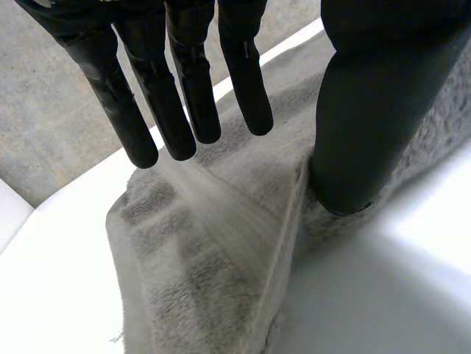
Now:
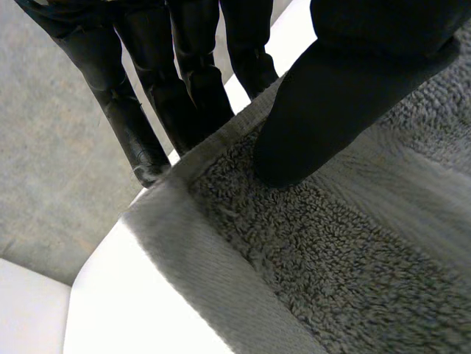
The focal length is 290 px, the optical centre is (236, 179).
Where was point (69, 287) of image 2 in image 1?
[33, 208]
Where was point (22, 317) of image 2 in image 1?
out of view
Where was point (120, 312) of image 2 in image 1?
[60, 233]
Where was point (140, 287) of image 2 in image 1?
[86, 218]
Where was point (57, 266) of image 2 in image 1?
[29, 187]
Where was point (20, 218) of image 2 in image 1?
[10, 133]
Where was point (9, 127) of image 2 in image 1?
[25, 49]
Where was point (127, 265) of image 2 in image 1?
[86, 200]
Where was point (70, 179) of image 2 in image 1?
[65, 113]
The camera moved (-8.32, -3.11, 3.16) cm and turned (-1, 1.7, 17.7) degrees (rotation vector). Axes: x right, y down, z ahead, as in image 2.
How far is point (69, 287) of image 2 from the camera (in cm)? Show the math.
Same point in image 1: (33, 208)
Lens distortion: small
Corrected for the turn = (33, 208) rotated by (1, -1.7, -17.7) degrees = (39, 266)
Disparity in x = 39 − 69 = -30 px
Pixels from centre = 39 − 236 = -197 px
Depth = (focal length × move right − pixels from centre × move ahead) ÷ disparity = (290 × (-8.32) − (-197) × 3.16) ÷ (-30) = (-2412.8 − (-622.52)) ÷ (-30) = -1790.28 ÷ (-30) = 59.7 cm
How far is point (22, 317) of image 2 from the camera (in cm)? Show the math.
Same point in image 1: out of view, so can't triangulate
Depth by eye ≈ 44.8 cm
